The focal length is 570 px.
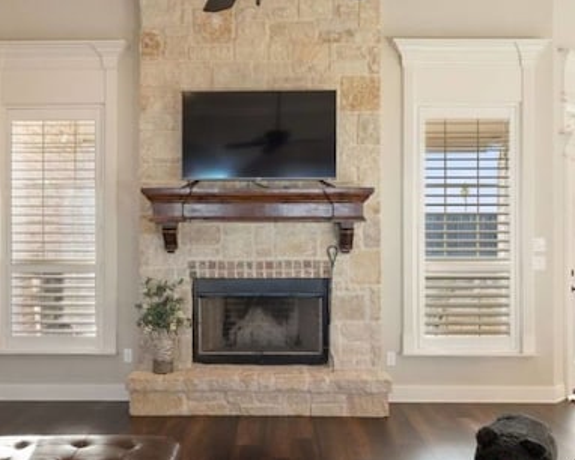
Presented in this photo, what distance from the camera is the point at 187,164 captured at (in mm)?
4515

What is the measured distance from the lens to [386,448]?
3819mm

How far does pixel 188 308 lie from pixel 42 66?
2395 millimetres

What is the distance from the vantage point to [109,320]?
4.75m

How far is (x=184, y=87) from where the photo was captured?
182 inches

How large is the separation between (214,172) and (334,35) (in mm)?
1489

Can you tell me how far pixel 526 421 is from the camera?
284cm

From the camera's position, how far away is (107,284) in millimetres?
4752

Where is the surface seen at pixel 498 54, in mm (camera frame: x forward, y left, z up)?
(4827, -1758, 1464)

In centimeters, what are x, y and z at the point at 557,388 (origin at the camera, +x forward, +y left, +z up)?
(491, -227, -134)

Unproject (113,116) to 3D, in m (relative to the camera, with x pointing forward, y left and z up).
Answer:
(4.76, 1.48, 0.96)

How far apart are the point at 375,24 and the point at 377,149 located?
1.02m

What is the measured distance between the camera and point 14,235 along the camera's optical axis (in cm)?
476

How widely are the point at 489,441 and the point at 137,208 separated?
321 centimetres

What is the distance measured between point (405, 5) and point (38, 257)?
149 inches

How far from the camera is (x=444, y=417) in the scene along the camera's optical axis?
4483 mm

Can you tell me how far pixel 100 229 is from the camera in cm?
475

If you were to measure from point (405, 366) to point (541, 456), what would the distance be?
7.20 ft
